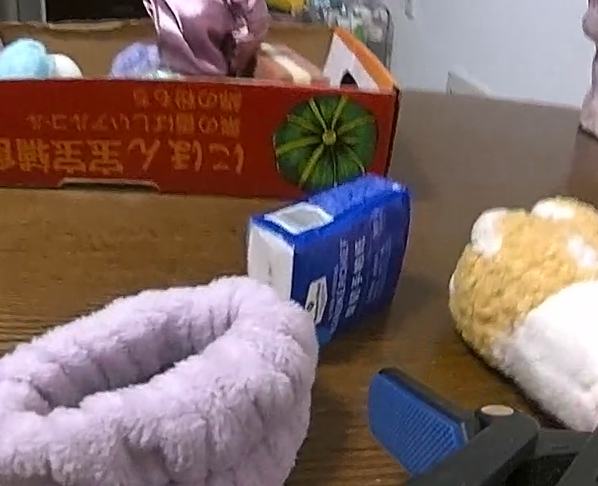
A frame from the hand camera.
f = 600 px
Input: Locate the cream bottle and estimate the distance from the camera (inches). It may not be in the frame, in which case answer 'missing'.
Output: missing
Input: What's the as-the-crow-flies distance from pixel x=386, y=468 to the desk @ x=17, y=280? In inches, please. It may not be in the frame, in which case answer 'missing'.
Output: 7
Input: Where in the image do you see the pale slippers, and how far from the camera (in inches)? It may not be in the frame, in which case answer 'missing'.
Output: missing
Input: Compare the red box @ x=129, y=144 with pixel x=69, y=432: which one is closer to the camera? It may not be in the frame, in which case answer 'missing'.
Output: pixel x=69, y=432
